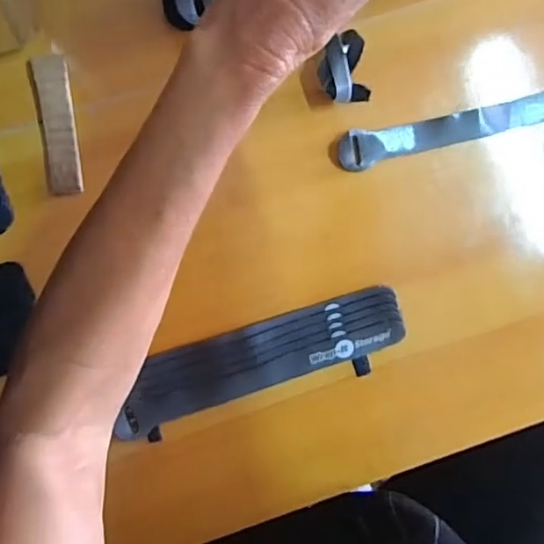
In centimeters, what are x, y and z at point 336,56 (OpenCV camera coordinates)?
(4.0, -13.6, 35.8)

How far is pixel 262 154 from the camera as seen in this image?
1.220 feet

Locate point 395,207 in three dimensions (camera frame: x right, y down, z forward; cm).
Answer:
(8.3, -4.4, 39.1)

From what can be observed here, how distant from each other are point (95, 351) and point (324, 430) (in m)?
0.188

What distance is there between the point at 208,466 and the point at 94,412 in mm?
124

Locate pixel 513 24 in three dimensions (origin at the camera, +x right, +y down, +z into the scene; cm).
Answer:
(16.0, -16.6, 39.0)

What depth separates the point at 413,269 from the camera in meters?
0.399

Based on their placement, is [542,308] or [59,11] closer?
[59,11]

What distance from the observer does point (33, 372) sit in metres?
0.267

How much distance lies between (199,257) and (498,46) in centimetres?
24.5

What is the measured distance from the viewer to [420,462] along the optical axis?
395mm

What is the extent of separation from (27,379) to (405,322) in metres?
0.249

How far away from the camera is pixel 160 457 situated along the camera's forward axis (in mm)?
374

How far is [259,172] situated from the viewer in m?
0.375

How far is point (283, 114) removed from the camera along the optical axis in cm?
37.2

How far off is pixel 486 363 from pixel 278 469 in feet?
0.526

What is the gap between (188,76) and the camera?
0.261 metres

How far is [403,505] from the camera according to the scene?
381 millimetres

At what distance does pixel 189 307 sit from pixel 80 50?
7.50 inches

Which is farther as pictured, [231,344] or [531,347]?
[531,347]
